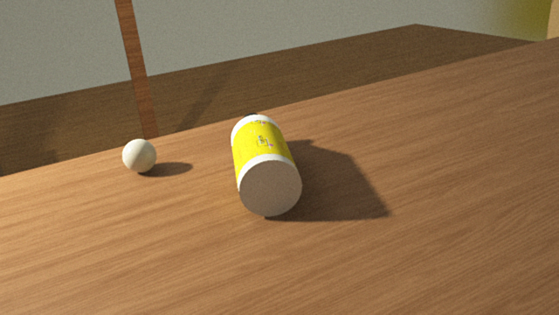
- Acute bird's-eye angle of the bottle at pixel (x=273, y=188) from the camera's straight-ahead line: 6 degrees
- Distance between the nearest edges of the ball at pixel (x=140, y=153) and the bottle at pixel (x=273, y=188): 100 millimeters
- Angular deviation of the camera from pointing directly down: 65 degrees
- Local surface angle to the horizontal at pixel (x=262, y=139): 2 degrees
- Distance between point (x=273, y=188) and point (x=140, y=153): 204 millimeters
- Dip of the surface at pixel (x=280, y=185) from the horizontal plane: 90 degrees
